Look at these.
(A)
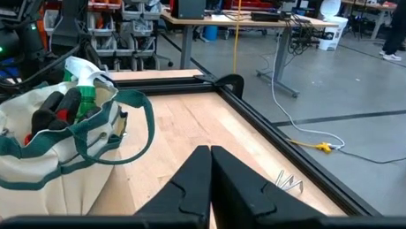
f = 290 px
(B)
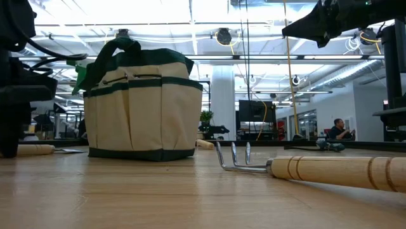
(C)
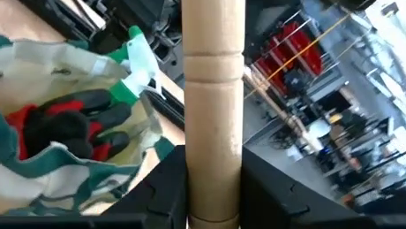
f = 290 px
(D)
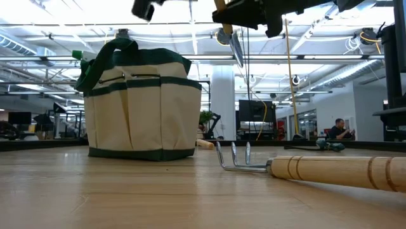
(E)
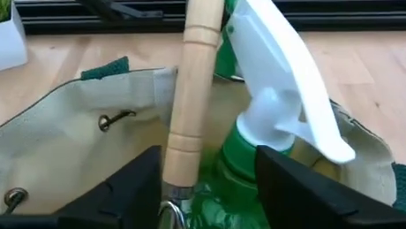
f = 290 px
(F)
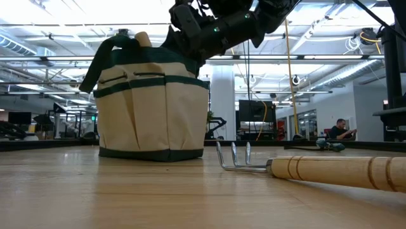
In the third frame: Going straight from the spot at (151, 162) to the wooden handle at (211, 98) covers 0.45 m.
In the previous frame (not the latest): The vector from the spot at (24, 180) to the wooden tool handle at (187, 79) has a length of 0.09 m.
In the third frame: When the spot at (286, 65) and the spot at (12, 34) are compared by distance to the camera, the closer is the spot at (12, 34).
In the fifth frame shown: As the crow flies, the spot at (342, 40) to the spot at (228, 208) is 0.36 m.
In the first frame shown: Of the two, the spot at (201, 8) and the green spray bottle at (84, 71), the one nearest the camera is the green spray bottle at (84, 71).
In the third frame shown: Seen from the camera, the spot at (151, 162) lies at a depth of 0.51 m.
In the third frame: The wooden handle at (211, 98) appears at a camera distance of 0.08 m.
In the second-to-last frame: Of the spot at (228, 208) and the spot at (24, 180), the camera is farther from the spot at (228, 208).
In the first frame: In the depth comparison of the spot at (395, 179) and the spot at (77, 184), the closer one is the spot at (77, 184).
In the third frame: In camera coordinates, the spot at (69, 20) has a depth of 0.51 m.
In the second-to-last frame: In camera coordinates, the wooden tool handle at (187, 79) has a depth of 0.13 m.
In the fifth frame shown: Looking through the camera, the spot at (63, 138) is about 0.14 m away.
